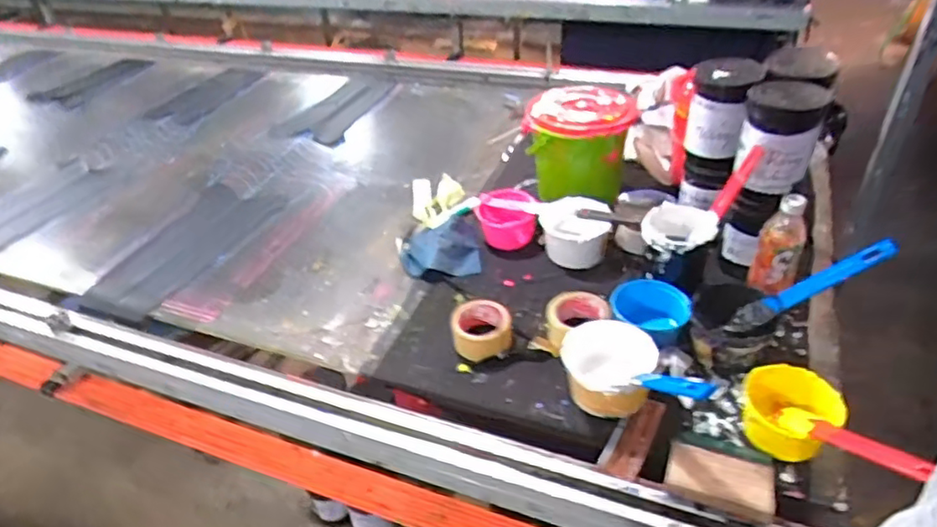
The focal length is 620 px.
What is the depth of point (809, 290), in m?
0.864
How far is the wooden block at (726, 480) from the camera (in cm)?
75.6
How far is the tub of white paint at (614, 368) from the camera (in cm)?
88.9
